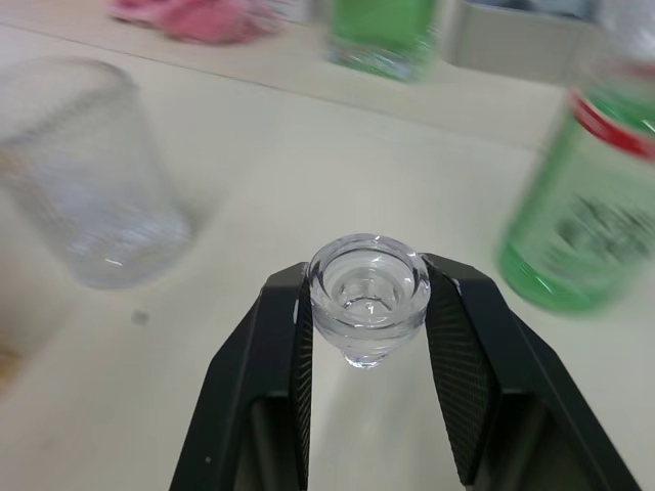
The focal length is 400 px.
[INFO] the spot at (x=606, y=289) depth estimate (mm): 181
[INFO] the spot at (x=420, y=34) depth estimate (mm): 329
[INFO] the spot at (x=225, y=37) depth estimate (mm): 395
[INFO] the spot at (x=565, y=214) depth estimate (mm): 178
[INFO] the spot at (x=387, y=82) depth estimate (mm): 366
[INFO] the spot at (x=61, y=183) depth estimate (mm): 161
